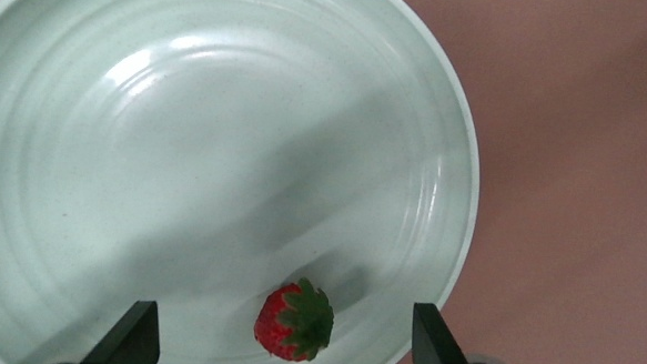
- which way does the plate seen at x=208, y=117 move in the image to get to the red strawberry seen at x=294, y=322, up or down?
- down
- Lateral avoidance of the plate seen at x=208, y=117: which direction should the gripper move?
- right
